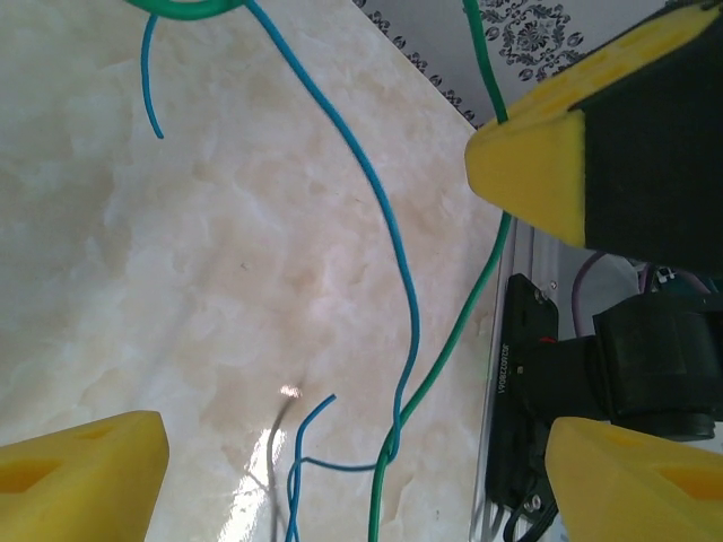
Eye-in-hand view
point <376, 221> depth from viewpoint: 32.1 cm
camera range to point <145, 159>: 22.6 cm
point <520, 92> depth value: 49.3 cm
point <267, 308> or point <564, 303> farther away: Point <564, 303>
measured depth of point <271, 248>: 25.7 cm
